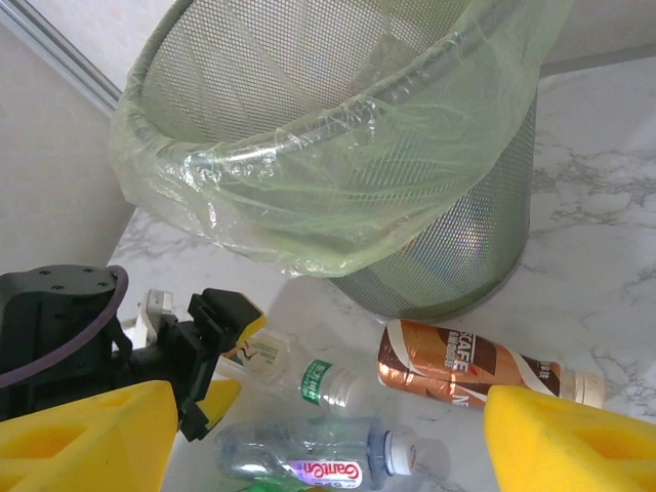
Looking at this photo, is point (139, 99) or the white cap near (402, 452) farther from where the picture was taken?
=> the white cap near (402, 452)
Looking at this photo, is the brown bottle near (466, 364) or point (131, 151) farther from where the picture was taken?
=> the brown bottle near (466, 364)
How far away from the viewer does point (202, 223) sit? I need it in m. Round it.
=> 0.23 meters
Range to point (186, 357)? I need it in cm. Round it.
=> 32 centimeters
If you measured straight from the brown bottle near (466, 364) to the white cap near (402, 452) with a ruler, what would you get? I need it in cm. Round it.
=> 8 centimeters
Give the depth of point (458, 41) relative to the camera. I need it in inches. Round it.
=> 6 inches
